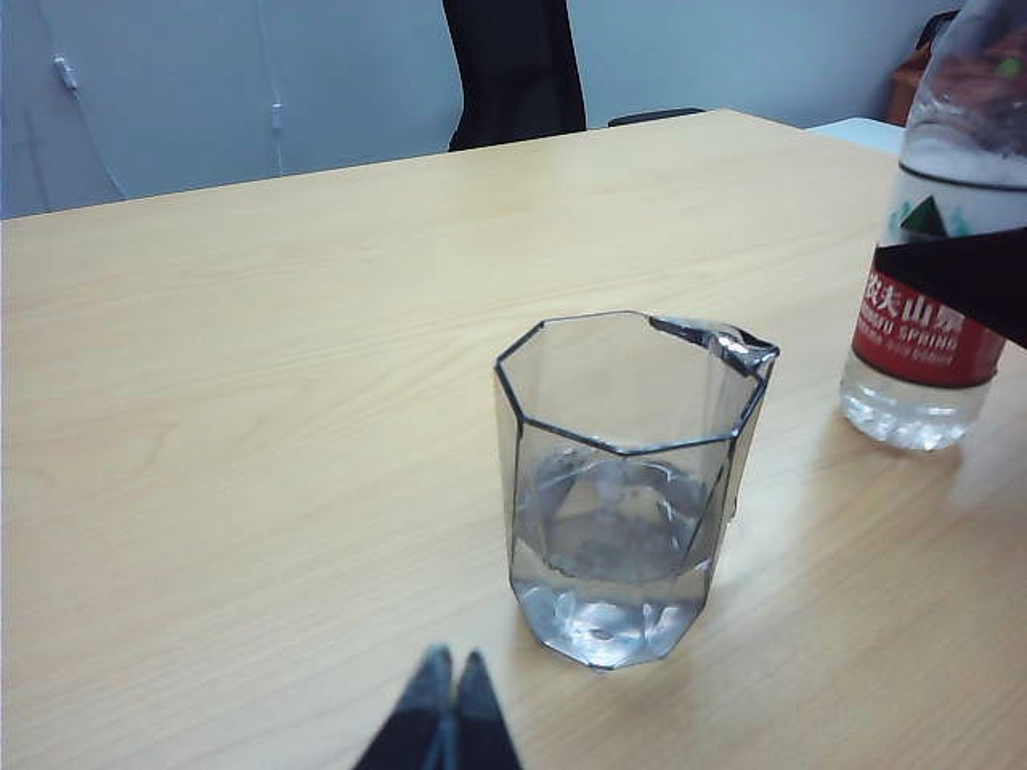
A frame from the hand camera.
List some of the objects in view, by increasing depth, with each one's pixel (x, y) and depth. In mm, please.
- clear octagonal glass cup: [625, 437], 266 mm
- black office chair: [517, 63], 1432 mm

